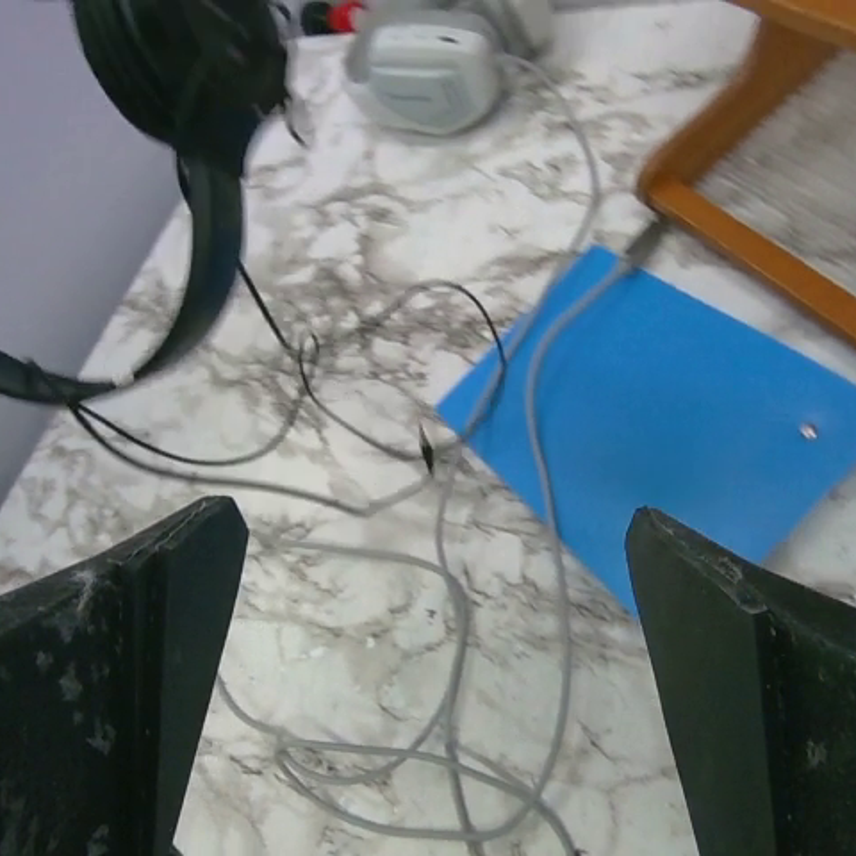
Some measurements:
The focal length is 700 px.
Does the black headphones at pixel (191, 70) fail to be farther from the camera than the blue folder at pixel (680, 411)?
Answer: yes
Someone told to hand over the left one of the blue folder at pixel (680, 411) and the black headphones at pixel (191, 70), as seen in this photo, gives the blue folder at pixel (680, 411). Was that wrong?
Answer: yes
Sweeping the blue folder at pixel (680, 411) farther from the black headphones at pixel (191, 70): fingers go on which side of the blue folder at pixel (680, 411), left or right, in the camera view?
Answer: left
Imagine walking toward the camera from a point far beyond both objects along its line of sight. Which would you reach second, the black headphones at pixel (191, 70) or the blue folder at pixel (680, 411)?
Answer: the black headphones
